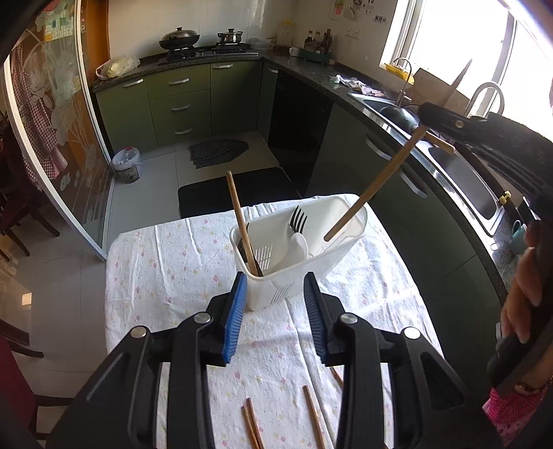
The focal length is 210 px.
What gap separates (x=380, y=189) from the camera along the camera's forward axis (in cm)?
72.8

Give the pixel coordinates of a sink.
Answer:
(460, 173)

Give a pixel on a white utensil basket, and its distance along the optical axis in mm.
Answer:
(332, 256), 230 mm

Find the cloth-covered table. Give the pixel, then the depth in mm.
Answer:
(166, 263), 344 mm

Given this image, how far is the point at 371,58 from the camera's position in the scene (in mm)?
1011

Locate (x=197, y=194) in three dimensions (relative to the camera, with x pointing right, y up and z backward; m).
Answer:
(-0.533, 0.225, -1.400)

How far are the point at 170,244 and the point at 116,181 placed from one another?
158.5cm

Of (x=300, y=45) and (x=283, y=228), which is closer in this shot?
(x=283, y=228)

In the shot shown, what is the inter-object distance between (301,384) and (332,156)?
3.067 ft

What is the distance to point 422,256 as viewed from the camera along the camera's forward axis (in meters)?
0.60

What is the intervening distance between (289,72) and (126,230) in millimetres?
1428

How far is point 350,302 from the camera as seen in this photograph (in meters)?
0.34

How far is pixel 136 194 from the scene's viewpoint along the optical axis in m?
1.35

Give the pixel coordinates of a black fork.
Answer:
(298,218)

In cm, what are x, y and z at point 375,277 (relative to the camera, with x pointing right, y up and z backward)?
(19.8, -9.9, -37.6)

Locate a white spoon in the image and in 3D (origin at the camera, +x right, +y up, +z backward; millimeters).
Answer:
(294,250), at (21, -26, -223)

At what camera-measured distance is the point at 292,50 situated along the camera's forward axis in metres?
1.31

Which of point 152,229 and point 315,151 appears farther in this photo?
point 315,151

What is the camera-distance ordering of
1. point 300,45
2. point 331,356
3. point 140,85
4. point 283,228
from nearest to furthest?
point 331,356, point 283,228, point 140,85, point 300,45

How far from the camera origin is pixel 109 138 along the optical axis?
1.21 meters

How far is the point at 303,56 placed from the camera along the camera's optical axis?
1.30 metres

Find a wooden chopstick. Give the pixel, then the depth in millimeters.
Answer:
(242, 225), 204 millimeters

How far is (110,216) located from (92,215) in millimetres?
259
